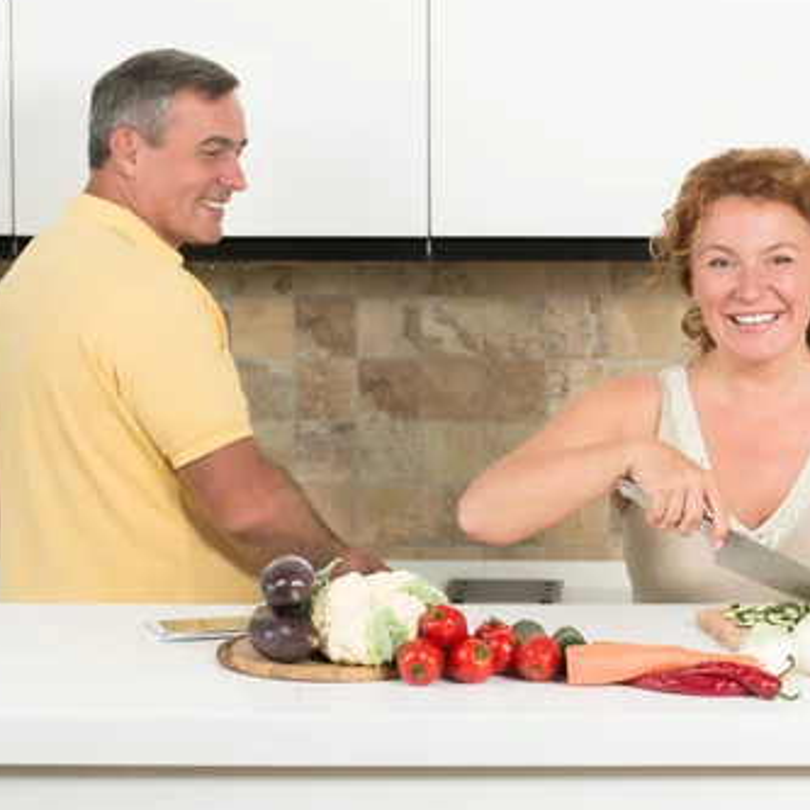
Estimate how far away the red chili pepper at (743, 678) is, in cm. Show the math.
Opposite edges: (686, 669), (799, 692)
Actual size: about 9.9 cm
Size in pixels = sqrt((799 - 686)^2 + (692 - 669)^2) = 115 px
Focal length: about 1760 px
Depth = focal length * actual size / size in pixels = 1760 * 9.9 / 115 = 151.5 cm
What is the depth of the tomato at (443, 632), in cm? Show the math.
Opposite edges: (423, 613), (466, 638)
Actual size: about 4.3 cm
Size in pixels = sqrt((466 - 423)^2 + (638 - 613)^2) = 50 px
Depth = focal length * actual size / size in pixels = 1760 * 4.3 / 50 = 151.4 cm
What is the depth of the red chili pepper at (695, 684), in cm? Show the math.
Opposite edges: (629, 684), (743, 684)
Actual size: about 9.8 cm
Size in pixels = 743 - 629 = 114 px
Depth = focal length * actual size / size in pixels = 1760 * 9.8 / 114 = 151.3 cm
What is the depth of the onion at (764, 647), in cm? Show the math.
Opposite edges: (746, 632), (796, 666)
Actual size: about 5.4 cm
Size in pixels = sqrt((796 - 746)^2 + (666 - 632)^2) = 60 px
Depth = focal length * actual size / size in pixels = 1760 * 5.4 / 60 = 158.4 cm
